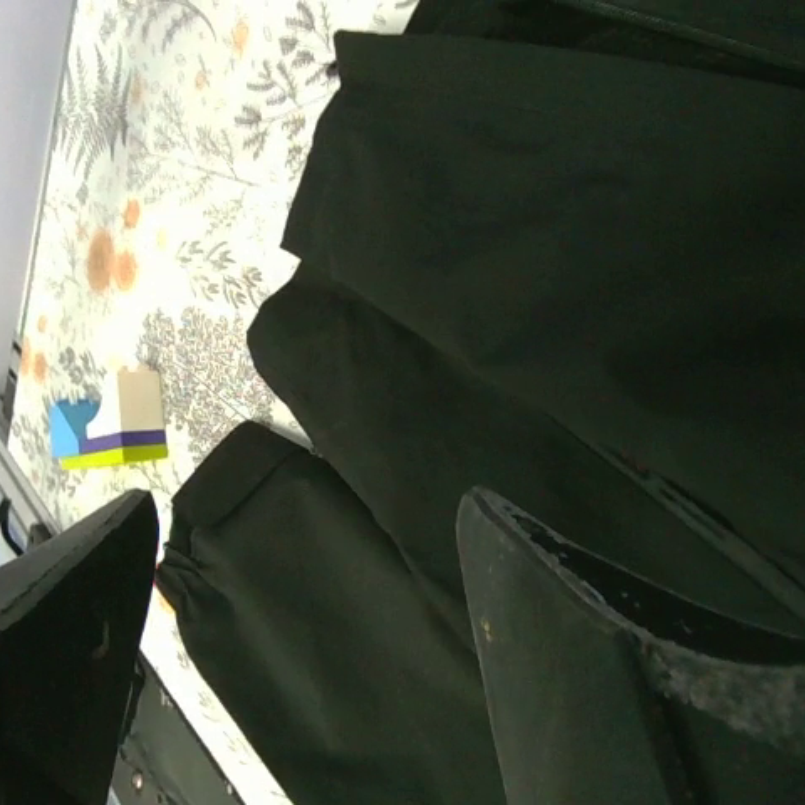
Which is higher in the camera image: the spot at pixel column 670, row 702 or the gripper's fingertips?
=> the gripper's fingertips
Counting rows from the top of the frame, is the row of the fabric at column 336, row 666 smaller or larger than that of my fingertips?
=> larger
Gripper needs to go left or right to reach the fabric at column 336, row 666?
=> right
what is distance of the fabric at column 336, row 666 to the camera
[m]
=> 0.32
